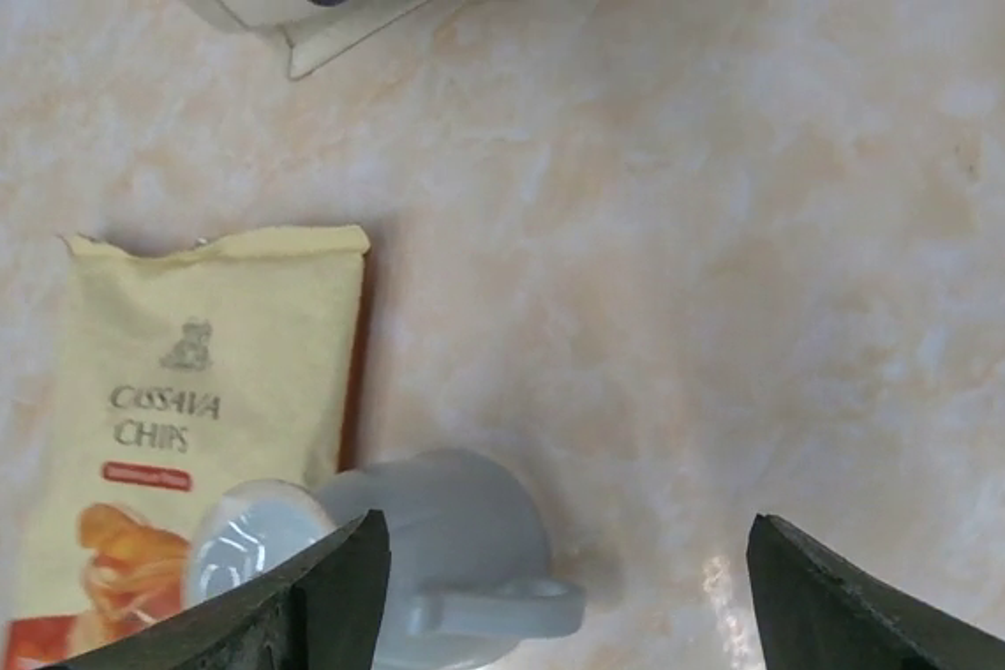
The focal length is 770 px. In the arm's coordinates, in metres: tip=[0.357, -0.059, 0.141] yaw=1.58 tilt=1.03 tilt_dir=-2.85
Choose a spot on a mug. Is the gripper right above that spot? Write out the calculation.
Mug: at (476, 598)
Where the gripper would land: (728, 522)
Error right in the image ≈ -0.066 m
Error up in the image ≈ -0.023 m
Image right, in the arm's axes = (cos(yaw), sin(yaw)) = (cos(1.58), sin(1.58)) = (-0.009, 1.000)
Image up, in the arm's axes = (-sin(yaw), cos(yaw)) = (-1.000, -0.009)
Move = error right · image right + error up · image up = -0.066 · (-0.009, 1.000) + (-0.023) · (-1.000, -0.009) = (0.024, -0.066) m
Goal = tip + move = (0.357, -0.059) + (0.024, -0.066) = (0.381, -0.125) m
Distance to move = √(0.024² + (-0.066)²) = 0.070 m
Lined up (within 0.02 m)? 0.070 ≥ 0.02, so no
